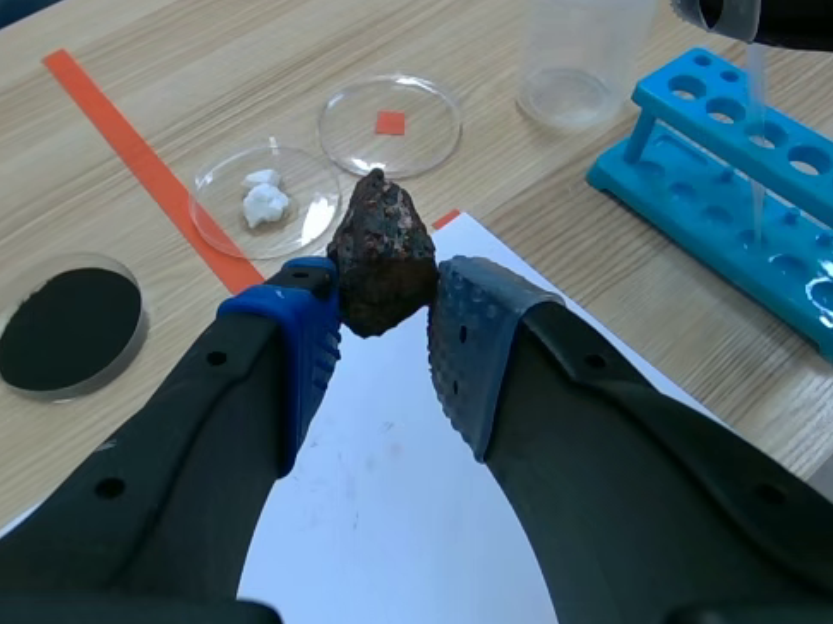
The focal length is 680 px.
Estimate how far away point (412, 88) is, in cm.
45.2
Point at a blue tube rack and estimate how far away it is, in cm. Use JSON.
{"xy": [674, 168], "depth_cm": 37.7}
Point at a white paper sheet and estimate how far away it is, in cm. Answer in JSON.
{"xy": [393, 558], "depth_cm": 28.7}
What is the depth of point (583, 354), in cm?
10.2
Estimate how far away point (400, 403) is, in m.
0.326
